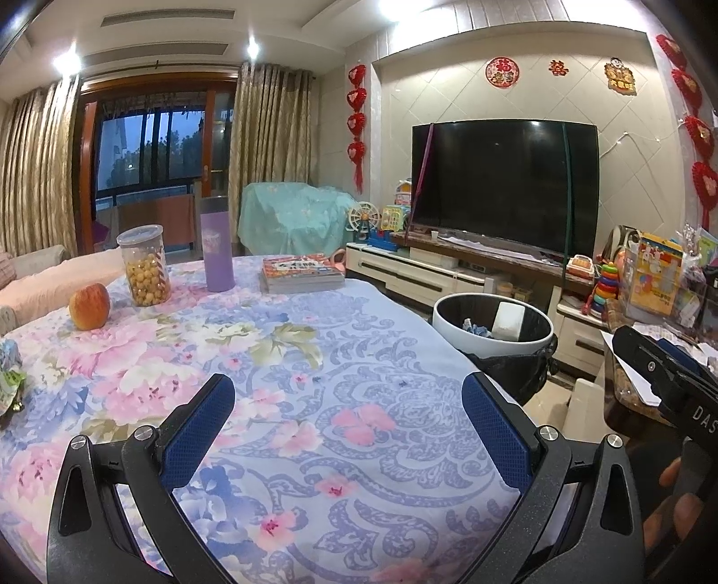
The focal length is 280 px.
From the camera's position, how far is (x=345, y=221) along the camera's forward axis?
6.974 feet

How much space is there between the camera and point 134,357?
0.284m

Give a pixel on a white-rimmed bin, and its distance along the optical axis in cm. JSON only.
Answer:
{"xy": [449, 334], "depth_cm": 35.1}

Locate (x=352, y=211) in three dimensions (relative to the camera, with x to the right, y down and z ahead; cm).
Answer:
(5.8, -65.4, 208.4)

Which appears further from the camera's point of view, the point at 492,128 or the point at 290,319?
the point at 492,128

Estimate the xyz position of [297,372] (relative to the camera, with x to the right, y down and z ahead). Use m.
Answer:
(-0.052, 0.084, 0.294)

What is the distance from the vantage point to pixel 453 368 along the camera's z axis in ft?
0.969

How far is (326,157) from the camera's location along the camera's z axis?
8.951 ft

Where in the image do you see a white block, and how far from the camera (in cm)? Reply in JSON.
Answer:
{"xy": [509, 318], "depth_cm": 40.2}

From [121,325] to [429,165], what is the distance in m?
1.746

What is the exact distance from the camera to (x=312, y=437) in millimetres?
208

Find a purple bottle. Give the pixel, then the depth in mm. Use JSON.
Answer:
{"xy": [216, 244], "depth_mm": 507}

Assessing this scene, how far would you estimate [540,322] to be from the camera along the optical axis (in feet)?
1.222

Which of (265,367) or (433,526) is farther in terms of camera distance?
(265,367)

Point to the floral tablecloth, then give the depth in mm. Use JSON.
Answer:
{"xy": [279, 359], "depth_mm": 316}

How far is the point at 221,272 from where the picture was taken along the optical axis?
1.739 feet

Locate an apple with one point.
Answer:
(89, 306)

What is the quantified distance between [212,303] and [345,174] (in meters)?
2.352

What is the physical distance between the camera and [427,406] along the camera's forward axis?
24.3cm

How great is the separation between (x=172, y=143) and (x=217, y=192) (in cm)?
154.9

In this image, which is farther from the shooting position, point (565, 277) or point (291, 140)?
point (291, 140)

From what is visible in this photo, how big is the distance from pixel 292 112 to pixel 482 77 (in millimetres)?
2012
